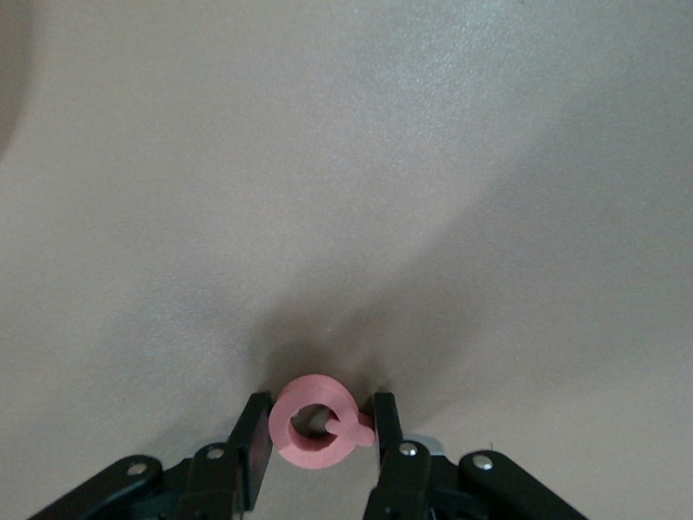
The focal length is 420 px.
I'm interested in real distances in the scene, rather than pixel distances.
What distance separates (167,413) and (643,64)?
21.1 centimetres

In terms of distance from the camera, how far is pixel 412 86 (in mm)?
143

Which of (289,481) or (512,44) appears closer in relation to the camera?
(512,44)

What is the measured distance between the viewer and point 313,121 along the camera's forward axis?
0.15 meters

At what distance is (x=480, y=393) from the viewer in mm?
156

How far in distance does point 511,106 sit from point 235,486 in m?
0.14

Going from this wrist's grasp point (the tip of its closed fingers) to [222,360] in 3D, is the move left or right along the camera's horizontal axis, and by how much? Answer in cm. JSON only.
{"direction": "left", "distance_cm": 3.7}

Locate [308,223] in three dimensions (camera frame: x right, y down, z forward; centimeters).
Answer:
(-1.5, -1.4, 15.0)

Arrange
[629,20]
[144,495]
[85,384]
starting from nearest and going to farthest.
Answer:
1. [144,495]
2. [629,20]
3. [85,384]

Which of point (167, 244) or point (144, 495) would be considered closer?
point (144, 495)

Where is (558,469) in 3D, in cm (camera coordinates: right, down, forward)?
(8.0, 8.0, 15.9)

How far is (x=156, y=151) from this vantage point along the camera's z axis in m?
0.15

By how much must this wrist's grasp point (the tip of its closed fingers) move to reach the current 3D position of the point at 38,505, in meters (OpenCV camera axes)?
(-0.114, 0.038, 0.004)

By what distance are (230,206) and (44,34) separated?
87 millimetres

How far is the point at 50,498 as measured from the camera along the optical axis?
167 millimetres

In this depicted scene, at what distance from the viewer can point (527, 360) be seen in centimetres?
15.4

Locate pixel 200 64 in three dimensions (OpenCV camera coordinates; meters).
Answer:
(-0.051, -0.069, 0.144)

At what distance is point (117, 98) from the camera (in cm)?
14.7

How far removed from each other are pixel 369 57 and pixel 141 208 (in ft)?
0.32

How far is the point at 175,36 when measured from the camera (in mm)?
144

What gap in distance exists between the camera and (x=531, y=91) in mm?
142

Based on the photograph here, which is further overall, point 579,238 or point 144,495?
point 579,238

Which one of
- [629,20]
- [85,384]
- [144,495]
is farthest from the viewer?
[85,384]

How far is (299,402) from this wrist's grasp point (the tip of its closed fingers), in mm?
22

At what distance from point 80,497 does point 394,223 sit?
0.12m

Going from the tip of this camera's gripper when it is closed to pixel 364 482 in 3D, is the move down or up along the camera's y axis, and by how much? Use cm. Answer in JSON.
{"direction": "down", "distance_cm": 2.6}

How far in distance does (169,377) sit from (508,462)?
0.398 feet
